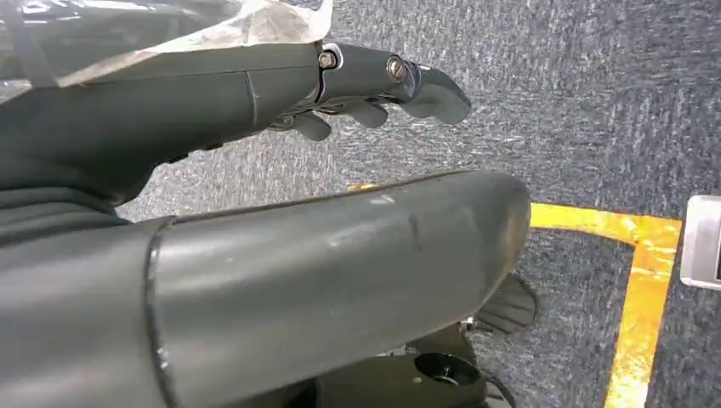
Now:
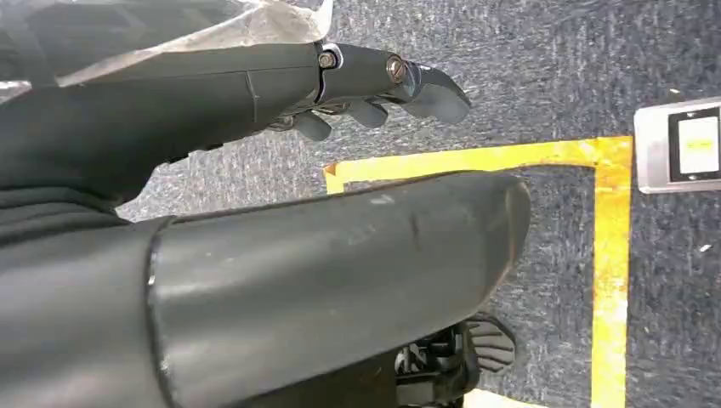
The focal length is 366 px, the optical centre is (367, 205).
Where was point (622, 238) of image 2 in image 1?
[652, 326]
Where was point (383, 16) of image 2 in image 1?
[439, 48]
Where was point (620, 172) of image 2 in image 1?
[661, 257]
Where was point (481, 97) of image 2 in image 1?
[526, 149]
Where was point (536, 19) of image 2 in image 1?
[598, 82]
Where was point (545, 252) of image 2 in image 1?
[565, 322]
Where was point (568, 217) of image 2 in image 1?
[596, 291]
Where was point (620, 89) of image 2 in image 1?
[676, 171]
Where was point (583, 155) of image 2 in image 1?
[624, 230]
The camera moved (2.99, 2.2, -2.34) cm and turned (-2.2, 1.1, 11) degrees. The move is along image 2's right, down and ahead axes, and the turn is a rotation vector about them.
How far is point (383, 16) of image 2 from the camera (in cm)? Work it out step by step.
Same point in image 1: (439, 48)
Lens distortion: small
With the camera's turn undone = (439, 48) rotated by (2.2, -1.1, -11) degrees = (400, 21)
Parallax in x = 400 − 383 = 17 px
Pixels from centre = 400 − 367 = 33 px
Depth = (focal length × move right − pixels from centre × move ahead) ÷ parallax = (366 × 2.99 − 33 × (-2.34)) ÷ 17 = (1094.34 − (-77.22)) ÷ 17 = 1171.56 ÷ 17 = 68.9 cm
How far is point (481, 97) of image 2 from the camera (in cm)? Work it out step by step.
Same point in image 1: (526, 149)
Lens distortion: small
With the camera's turn undone = (526, 149) rotated by (2.2, -1.1, -11) degrees = (504, 106)
Parallax in x = 504 − 481 = 23 px
Pixels from centre = 504 − 367 = 137 px
Depth = (focal length × move right − pixels from centre × move ahead) ÷ parallax = (366 × 2.99 − 137 × (-2.34)) ÷ 23 = (1094.34 − (-320.58)) ÷ 23 = 1414.92 ÷ 23 = 61.5 cm
